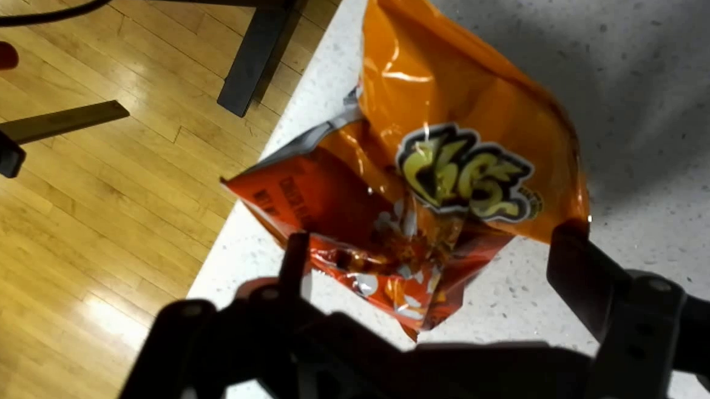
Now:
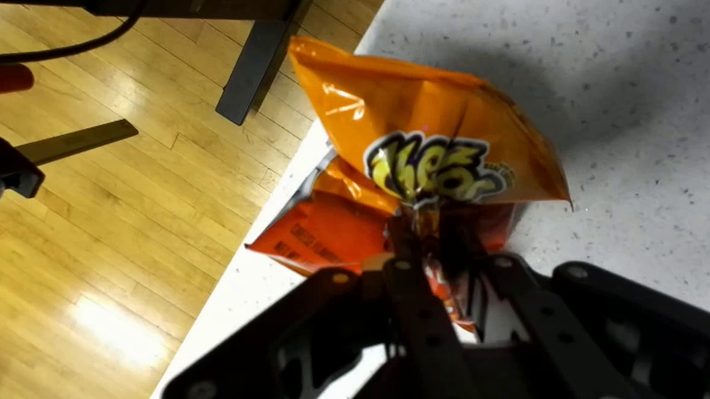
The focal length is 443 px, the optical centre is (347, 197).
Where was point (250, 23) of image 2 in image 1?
[251, 12]
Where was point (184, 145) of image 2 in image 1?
[187, 139]
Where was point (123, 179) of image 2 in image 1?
[126, 174]
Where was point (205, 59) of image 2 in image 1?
[206, 51]
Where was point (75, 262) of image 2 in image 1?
[80, 258]
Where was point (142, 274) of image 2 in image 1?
[147, 269]
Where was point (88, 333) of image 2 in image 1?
[95, 329]
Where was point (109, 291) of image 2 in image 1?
[115, 288]
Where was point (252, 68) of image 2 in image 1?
[253, 58]
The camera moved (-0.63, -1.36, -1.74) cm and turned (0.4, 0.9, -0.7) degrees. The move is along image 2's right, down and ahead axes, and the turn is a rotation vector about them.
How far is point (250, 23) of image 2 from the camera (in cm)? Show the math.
In image 1: (251, 12)
Lens distortion: small
Without the rotation = (251, 12) rotated by (-0.4, -0.9, 0.7) degrees = (246, 14)
Parallax in y = 14 - 23 = -9 px, too small to triangulate
Depth by eye: about 105.9 cm
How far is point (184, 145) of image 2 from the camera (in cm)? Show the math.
In image 1: (187, 139)
Lens distortion: small
Without the rotation = (187, 139) rotated by (-0.4, -0.9, 0.7) degrees = (180, 140)
Parallax in y = 140 - 145 = -5 px, too small to triangulate
Depth by eye: about 120.9 cm
